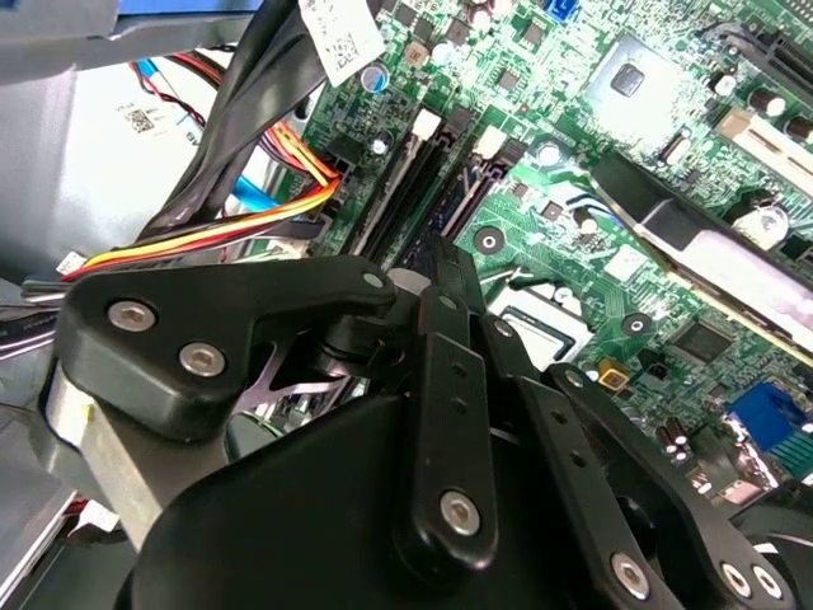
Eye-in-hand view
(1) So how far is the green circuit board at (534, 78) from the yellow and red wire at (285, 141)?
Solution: Close to 0.086 metres.
